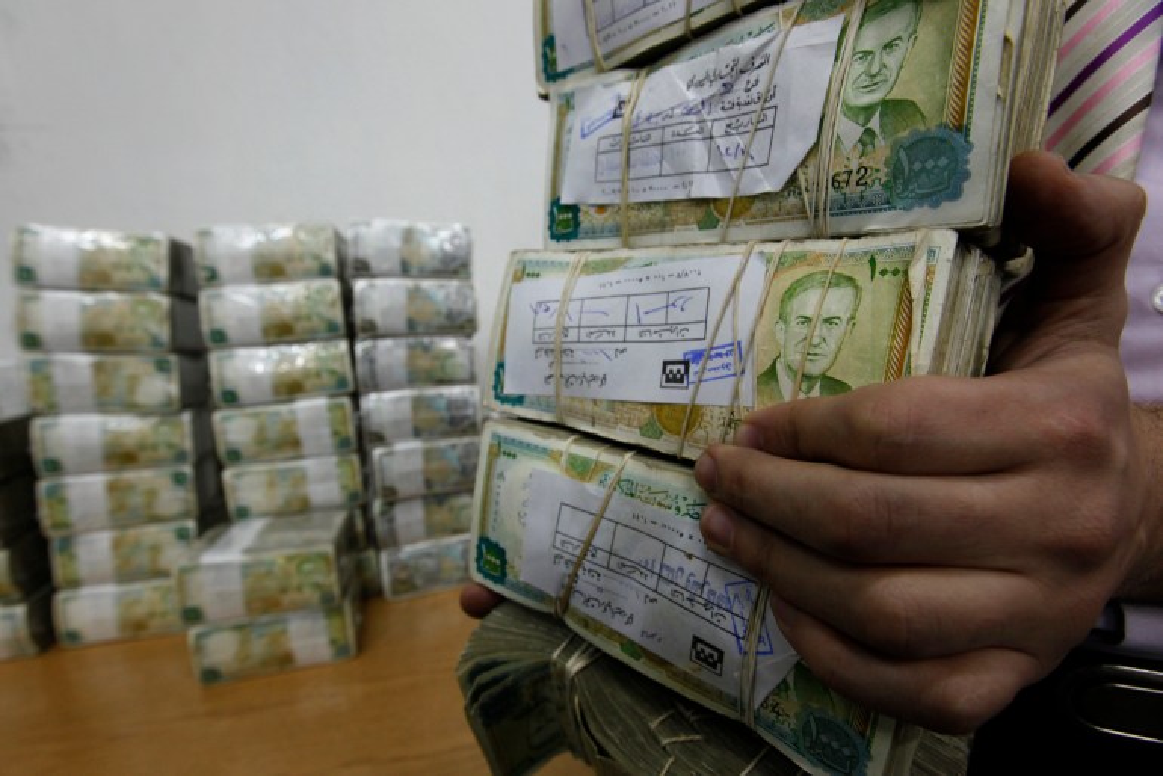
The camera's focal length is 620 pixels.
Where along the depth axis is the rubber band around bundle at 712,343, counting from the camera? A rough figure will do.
21cm
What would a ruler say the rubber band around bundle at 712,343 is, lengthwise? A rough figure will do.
8cm
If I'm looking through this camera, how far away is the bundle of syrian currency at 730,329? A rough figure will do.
21cm
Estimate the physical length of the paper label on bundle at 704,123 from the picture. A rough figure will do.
10cm
